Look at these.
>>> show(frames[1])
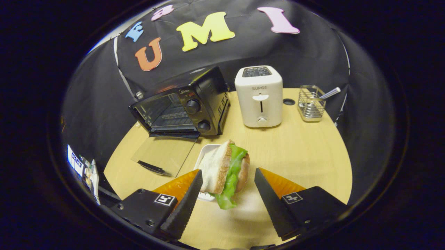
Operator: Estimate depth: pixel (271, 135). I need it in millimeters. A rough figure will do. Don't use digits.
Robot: Three hundred nineteen millimetres
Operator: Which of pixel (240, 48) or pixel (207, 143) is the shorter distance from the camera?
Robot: Pixel (207, 143)
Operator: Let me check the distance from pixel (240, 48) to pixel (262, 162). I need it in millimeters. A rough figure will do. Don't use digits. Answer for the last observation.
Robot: Six hundred twenty-five millimetres
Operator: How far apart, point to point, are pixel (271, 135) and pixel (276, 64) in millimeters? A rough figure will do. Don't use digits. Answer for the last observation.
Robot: Four hundred seventy-two millimetres
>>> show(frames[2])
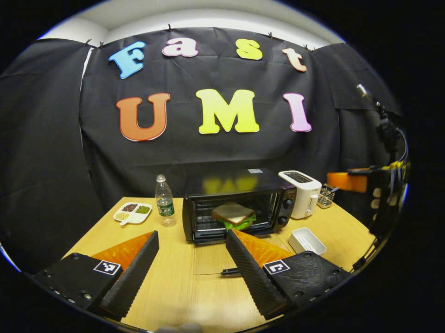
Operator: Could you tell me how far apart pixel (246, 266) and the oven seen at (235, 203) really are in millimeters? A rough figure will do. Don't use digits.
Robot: Three hundred ninety millimetres
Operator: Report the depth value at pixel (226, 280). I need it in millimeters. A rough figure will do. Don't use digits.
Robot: Two hundred forty-six millimetres
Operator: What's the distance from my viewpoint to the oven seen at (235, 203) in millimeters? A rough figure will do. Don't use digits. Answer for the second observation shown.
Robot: Four hundred seventy-one millimetres
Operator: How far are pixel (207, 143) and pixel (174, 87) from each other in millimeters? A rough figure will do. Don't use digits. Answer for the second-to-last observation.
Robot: Two hundred fifteen millimetres
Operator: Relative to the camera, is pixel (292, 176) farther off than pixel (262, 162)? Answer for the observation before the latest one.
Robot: No
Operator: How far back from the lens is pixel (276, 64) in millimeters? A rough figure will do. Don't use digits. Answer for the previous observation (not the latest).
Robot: Four hundred seventy-four millimetres
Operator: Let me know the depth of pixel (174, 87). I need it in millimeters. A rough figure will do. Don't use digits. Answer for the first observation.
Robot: Two hundred thirty-five millimetres
